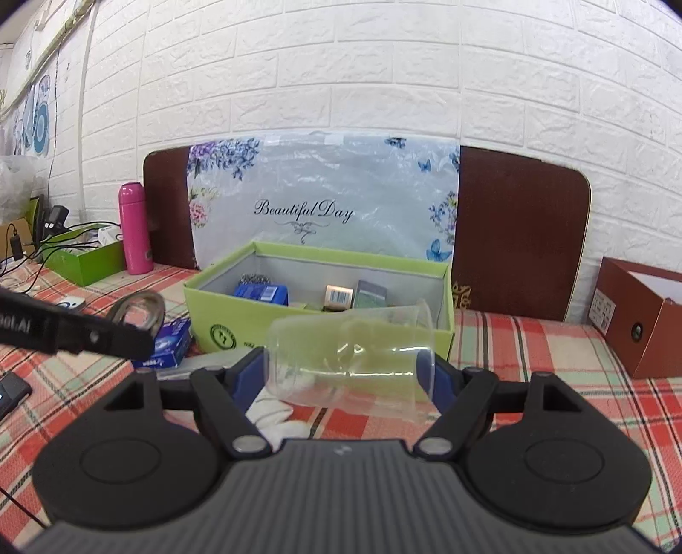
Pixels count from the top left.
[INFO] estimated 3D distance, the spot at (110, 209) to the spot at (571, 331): 41 inches.
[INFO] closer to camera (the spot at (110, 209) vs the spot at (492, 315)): The spot at (492, 315).
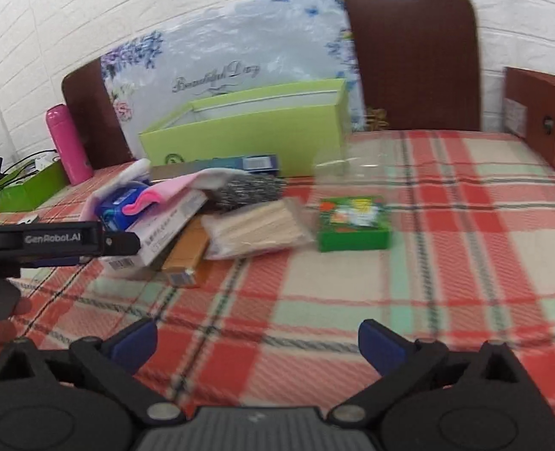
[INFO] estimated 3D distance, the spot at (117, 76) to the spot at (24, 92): 16 inches.
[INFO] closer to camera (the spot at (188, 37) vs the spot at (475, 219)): The spot at (475, 219).
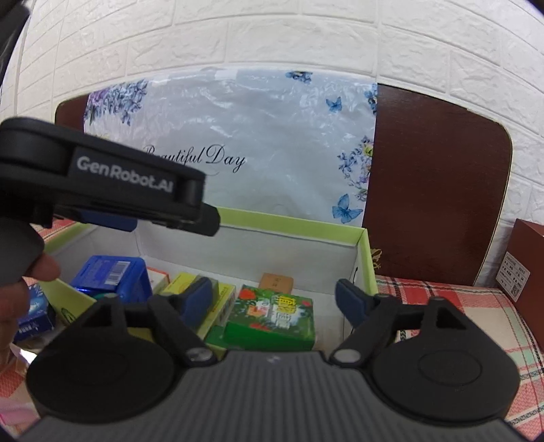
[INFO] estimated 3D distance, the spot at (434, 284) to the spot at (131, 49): 24 inches.
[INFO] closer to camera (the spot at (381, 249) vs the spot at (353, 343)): The spot at (353, 343).
